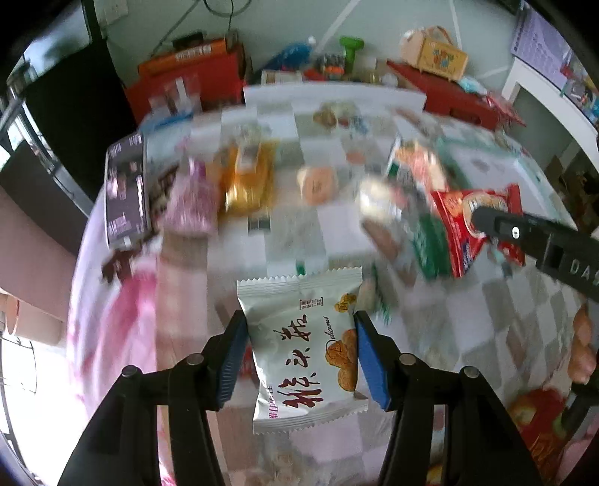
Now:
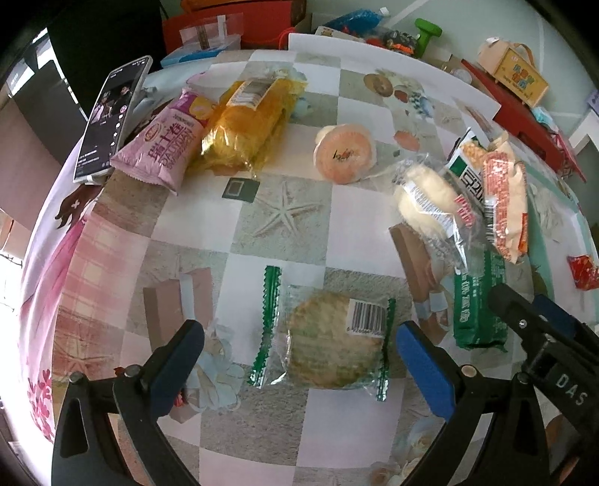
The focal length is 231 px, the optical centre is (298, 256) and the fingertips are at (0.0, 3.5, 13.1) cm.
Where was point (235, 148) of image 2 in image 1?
[251, 198]
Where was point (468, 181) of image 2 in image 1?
[403, 175]
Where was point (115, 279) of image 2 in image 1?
[189, 303]
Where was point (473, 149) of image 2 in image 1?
[401, 152]
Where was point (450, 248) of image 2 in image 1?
[399, 225]
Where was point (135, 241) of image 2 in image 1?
[196, 274]
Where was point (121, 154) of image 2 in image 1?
[167, 217]
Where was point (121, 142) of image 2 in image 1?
[148, 207]
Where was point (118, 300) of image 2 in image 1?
[197, 317]
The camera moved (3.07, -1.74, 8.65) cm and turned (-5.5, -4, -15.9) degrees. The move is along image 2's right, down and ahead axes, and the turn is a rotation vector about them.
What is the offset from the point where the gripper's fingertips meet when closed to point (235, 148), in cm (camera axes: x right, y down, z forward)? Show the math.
Match in image 1: (251, 198)
Lens distortion: too large to triangulate
Depth ~ 13.6 cm
Right of the camera ~ -4.1 cm
Down from the camera ~ -7.1 cm
From the fingertips = (right, down, depth) - fingertips = (-4.1, -7.1, 13.6) - (0.0, 3.5, 13.1) = (-4.1, -10.6, 0.5) cm
Is that point where the fingertips would close? no
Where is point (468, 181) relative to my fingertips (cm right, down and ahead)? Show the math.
Match in image 1: (403, 175)
Lens distortion: too large to triangulate
Depth ~ 15.1 cm
Right of the camera ~ 14.7 cm
Down from the camera ~ -6.5 cm
From the fingertips = (right, down, depth) - fingertips = (14.7, -6.5, 15.1) - (0.0, 3.5, 13.1) = (14.7, -10.0, 2.0) cm
Is that point where the fingertips would close? no
